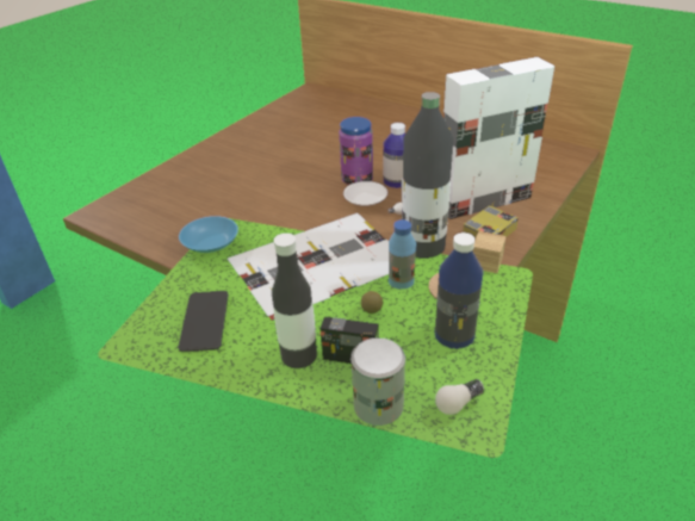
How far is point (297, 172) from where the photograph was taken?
146.7cm

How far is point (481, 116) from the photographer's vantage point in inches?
45.66

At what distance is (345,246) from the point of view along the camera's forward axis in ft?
4.009

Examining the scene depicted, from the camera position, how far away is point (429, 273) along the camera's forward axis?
1.143m

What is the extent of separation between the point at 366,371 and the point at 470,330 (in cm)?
23.5

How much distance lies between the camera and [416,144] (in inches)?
41.10

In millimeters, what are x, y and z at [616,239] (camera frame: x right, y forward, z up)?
(1030, 2317, 82)

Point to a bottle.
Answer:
(458,295)

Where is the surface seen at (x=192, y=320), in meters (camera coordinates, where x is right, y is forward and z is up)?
(-0.268, 1.054, -0.103)

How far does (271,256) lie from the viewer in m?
1.203

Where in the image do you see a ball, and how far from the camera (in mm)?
(371, 302), 1035 mm

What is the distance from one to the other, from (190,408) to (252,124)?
82.4 centimetres

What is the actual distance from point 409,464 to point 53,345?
1211 millimetres

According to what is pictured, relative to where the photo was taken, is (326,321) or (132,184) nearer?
(326,321)

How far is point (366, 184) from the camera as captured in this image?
1384 mm

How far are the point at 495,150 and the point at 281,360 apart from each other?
60.5 cm

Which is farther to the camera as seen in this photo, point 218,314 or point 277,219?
point 277,219

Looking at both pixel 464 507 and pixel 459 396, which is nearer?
pixel 459 396

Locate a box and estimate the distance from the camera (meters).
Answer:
(495,132), 1.196 meters

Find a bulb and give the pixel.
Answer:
(458, 396)

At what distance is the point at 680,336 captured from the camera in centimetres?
189.9
